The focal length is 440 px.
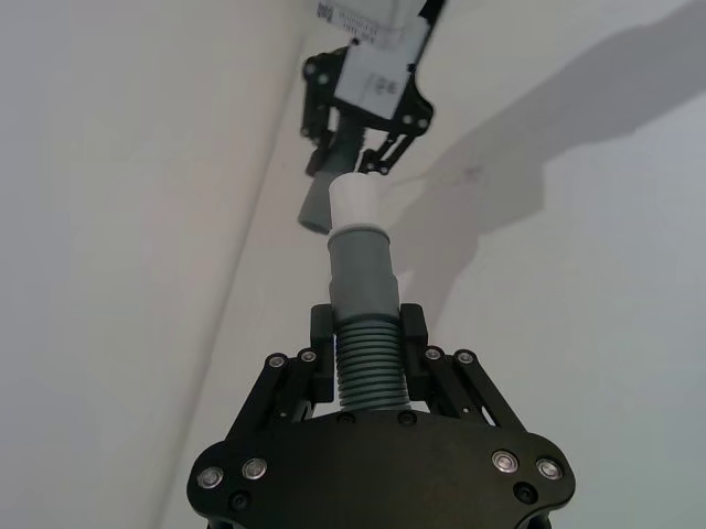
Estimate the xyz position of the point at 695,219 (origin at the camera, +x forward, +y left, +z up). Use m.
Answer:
(0.246, -0.197, 0.027)

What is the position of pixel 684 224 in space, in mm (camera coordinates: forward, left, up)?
(249, -193, 24)

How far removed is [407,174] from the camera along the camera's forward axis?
0.416 m

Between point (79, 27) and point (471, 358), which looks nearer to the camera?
point (471, 358)

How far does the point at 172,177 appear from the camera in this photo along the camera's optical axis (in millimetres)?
482

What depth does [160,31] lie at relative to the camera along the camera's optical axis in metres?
0.458

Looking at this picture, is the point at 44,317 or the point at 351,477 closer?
the point at 351,477

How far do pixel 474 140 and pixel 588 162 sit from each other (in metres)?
0.100

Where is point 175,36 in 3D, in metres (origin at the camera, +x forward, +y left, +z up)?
(0.473, 0.193, 0.253)

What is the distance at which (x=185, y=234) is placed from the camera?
497mm

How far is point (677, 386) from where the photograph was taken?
0.733 ft

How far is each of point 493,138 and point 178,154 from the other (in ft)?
1.109

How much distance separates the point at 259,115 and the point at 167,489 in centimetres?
47.0

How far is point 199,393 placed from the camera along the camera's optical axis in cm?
47.4

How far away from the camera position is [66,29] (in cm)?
38.8

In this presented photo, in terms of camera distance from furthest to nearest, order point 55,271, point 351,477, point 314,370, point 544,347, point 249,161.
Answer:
point 249,161 > point 55,271 > point 544,347 > point 314,370 > point 351,477

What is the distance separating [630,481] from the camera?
0.219 metres

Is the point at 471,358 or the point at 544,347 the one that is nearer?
the point at 471,358

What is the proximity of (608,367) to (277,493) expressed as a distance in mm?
223

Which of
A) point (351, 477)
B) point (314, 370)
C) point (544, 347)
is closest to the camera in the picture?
point (351, 477)

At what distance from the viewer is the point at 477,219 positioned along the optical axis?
1.127 feet

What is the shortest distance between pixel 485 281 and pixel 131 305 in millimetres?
349

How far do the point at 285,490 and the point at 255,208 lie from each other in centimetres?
48.5
